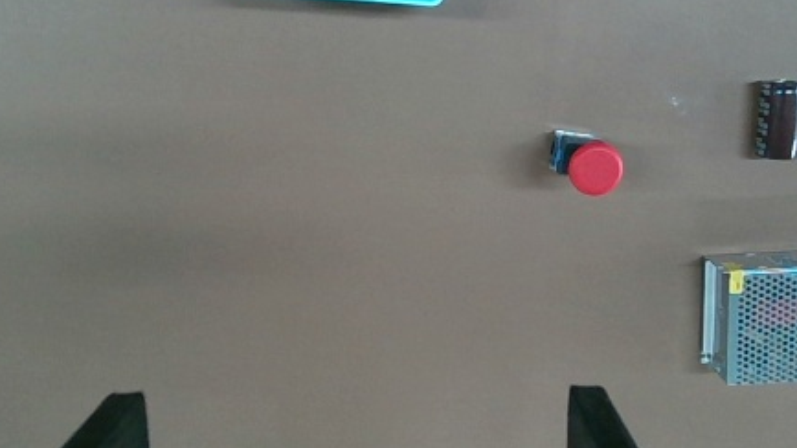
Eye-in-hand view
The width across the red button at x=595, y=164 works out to 3.9 cm.
